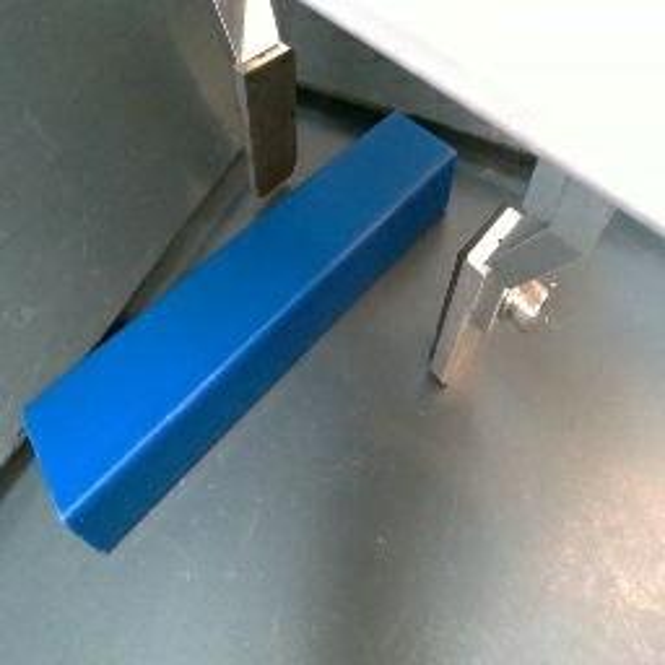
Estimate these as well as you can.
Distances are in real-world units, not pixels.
The straight-line distance between point (24, 128) and point (268, 531) is 11.8cm.
Along the camera's viewing axis, point (24, 128) is 12.4cm out.
Between point (471, 596) and point (328, 232), the object deeper in the scene is point (328, 232).
Comparing how far point (533, 531) and point (416, 141) are from the camera, the farther is point (416, 141).
The estimated depth of point (268, 531) from the camera is 11.0cm.
